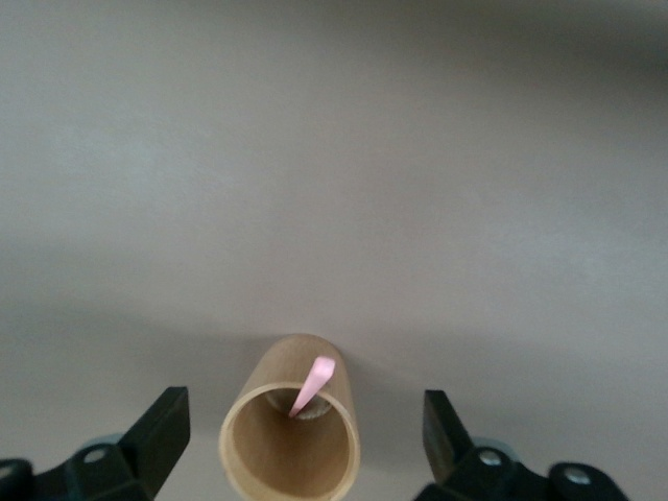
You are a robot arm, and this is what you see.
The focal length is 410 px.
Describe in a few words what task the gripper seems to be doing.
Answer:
Reaching for a cup or its contents
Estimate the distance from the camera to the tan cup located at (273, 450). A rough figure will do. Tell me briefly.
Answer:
Approximately 286 mm.
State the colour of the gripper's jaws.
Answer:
The gripper's jaws are black.
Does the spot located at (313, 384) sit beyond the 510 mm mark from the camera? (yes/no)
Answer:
no
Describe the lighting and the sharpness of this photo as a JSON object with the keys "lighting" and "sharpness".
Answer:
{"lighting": "dim and uneven", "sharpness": "slightly soft"}
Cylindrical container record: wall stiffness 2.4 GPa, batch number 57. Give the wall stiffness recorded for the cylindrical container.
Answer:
2.4 GPa
